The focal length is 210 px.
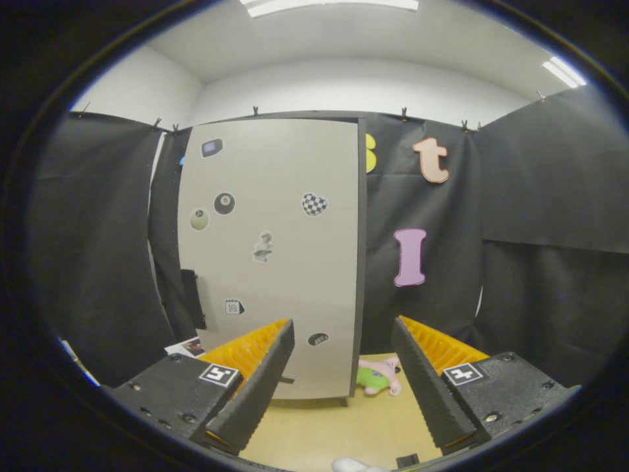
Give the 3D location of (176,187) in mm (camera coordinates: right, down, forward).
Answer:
(-726, -284, 894)

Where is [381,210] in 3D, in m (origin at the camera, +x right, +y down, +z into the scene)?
(0.314, -0.141, 0.954)

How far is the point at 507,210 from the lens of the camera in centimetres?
69.4

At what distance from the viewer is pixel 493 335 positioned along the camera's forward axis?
0.692 meters

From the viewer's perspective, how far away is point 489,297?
807 mm

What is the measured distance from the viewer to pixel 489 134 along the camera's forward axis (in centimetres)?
72.2

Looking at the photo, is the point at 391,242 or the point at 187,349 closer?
the point at 187,349

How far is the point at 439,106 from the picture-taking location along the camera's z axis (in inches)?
35.33

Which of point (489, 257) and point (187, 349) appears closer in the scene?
point (187, 349)

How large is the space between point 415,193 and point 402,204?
0.096 m

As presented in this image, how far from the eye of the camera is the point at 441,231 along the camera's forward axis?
91.8cm

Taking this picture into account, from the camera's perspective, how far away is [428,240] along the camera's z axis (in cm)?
92.8

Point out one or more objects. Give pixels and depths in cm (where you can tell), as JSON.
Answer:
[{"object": "shoe cabinet door", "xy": [271, 262]}, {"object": "plush toy", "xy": [379, 377], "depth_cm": 57.4}]

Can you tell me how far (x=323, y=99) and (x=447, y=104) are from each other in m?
0.814

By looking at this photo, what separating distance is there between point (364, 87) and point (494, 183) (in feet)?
3.301

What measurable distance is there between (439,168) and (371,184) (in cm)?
39.9

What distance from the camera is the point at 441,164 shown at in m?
0.909
